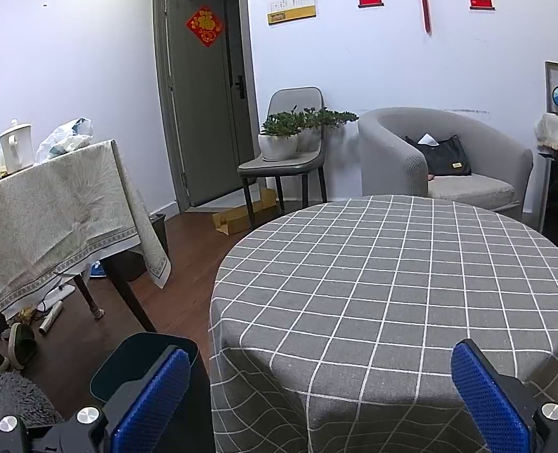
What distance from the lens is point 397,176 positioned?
43.28 inches

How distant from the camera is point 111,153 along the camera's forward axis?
75.2 cm

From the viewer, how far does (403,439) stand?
0.737 ft

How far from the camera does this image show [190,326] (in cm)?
118.3

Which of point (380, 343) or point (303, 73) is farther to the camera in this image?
point (303, 73)

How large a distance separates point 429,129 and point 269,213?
1102 mm

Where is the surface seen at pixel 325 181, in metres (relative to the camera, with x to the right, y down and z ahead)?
(0.290, -0.288, 2.044)

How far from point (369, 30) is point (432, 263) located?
1.705 m

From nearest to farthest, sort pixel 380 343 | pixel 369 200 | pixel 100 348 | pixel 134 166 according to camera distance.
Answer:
1. pixel 380 343
2. pixel 369 200
3. pixel 100 348
4. pixel 134 166

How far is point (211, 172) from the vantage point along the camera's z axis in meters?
2.878

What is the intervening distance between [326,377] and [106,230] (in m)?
0.716

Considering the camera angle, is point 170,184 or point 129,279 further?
point 170,184

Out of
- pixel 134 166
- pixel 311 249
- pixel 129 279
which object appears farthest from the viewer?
pixel 134 166

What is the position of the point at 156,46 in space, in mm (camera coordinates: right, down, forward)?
(-1020, -1453, 2221)

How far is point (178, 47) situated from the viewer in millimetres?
2358

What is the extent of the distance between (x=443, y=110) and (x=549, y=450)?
5.936 feet

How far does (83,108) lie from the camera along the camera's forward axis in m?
1.769

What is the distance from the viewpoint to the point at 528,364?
18.9 cm

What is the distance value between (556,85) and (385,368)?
6.253 feet

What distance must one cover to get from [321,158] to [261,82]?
697 millimetres

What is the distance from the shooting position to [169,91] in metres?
2.411

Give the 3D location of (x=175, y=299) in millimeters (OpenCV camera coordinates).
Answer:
(-466, 316, 1380)

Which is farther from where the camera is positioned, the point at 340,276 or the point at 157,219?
the point at 157,219
